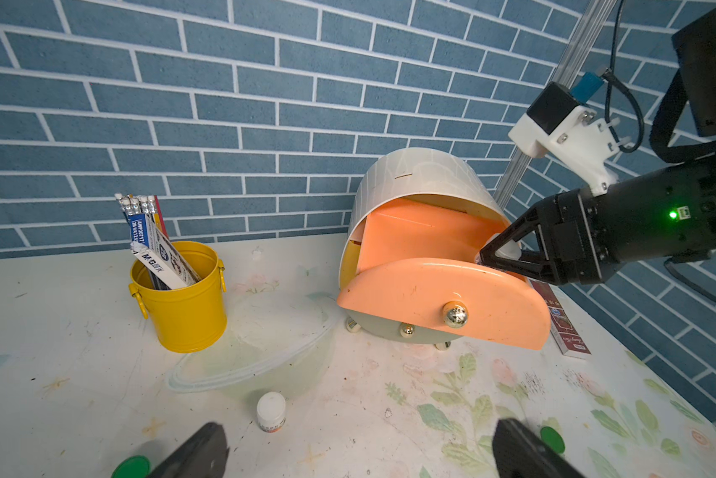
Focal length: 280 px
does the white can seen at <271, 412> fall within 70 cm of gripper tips yes
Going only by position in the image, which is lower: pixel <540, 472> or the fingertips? pixel <540, 472>
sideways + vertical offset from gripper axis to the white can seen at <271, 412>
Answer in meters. left: 0.106 m, then down: 0.211 m
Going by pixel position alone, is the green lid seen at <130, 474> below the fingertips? yes
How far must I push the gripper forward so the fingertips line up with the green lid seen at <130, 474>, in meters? approx. 0.092 m
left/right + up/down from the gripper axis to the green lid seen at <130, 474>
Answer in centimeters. left: 21.8 cm, then down: 19.9 cm
